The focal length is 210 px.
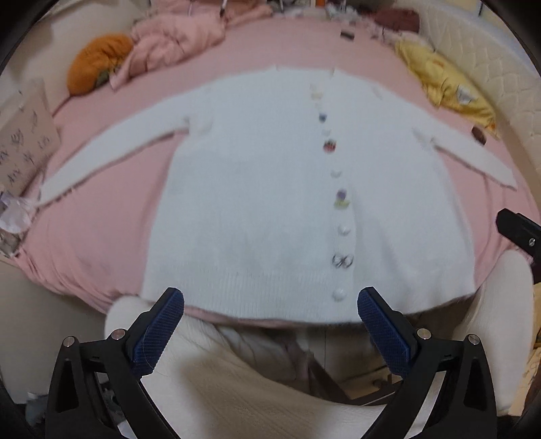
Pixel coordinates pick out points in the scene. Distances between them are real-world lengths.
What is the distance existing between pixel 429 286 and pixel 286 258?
21.3 centimetres

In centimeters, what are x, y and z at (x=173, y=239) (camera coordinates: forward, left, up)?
(24.5, 12.2, -1.2)

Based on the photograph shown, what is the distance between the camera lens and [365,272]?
0.23 m

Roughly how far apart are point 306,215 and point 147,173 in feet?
0.85

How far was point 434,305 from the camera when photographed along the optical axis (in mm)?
218

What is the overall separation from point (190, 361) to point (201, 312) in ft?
0.21

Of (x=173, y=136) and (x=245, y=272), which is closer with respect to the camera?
(x=245, y=272)

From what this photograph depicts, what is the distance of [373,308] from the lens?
8.8 centimetres

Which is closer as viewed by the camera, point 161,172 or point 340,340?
point 161,172

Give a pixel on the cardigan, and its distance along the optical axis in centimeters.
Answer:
(257, 189), 27.5 centimeters

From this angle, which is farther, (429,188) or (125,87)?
(125,87)

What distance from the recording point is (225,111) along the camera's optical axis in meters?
0.34

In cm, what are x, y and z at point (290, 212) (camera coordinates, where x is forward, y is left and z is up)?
(26.3, -2.6, 2.3)

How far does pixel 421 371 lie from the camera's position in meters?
0.04

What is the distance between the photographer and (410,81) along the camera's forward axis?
0.48m

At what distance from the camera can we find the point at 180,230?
0.818 ft

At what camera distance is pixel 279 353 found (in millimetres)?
442

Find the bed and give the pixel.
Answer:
(277, 47)

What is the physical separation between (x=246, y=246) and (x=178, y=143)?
0.23 metres
